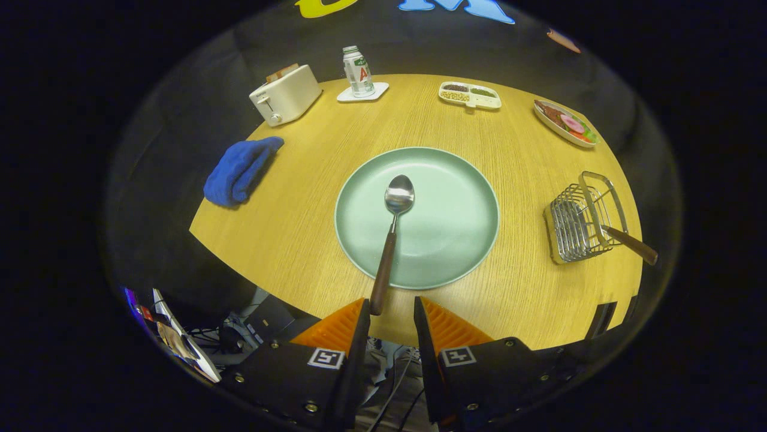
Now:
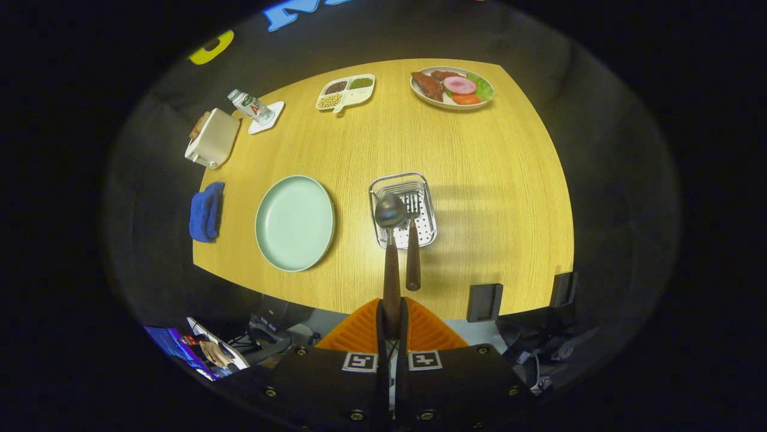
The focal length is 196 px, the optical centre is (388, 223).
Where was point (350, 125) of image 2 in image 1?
[484, 124]
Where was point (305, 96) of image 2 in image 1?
[414, 86]
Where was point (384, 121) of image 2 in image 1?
[520, 132]
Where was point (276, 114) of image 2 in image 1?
[379, 91]
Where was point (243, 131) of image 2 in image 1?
[327, 98]
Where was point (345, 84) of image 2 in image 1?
[466, 88]
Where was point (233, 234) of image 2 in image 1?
[270, 206]
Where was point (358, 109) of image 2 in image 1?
[488, 113]
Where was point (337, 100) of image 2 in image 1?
[464, 98]
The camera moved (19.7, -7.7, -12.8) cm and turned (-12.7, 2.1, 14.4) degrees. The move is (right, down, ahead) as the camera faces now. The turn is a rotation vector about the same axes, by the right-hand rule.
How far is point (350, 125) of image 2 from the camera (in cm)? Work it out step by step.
Match in image 1: (484, 124)
Lens distortion: too large to triangulate
Estimated depth ≈ 37.9 cm
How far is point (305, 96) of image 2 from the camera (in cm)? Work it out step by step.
Match in image 1: (414, 86)
Lens distortion: too large to triangulate
Estimated depth ≈ 43.6 cm
